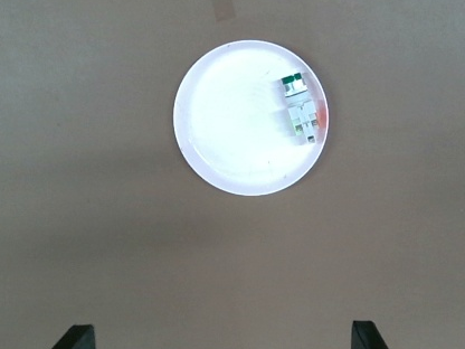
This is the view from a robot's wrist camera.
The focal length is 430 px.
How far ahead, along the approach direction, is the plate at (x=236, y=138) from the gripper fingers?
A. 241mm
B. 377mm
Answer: B
